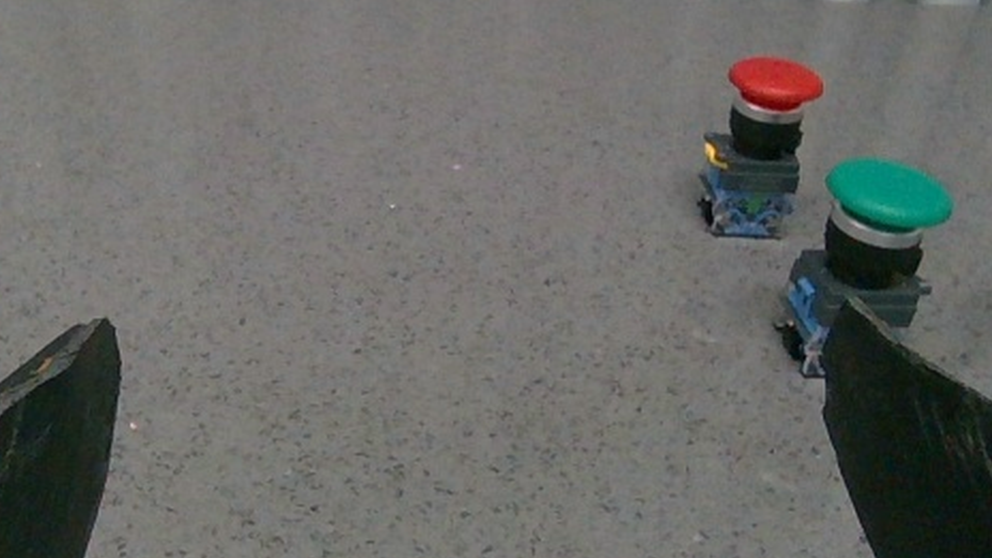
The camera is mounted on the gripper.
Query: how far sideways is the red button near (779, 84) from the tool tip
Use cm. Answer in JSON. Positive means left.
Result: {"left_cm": -15.7}
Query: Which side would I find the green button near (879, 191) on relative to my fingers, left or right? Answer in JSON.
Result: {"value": "right"}
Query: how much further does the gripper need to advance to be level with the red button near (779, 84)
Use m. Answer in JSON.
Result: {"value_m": 0.242}
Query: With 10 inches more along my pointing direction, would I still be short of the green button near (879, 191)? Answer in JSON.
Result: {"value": false}
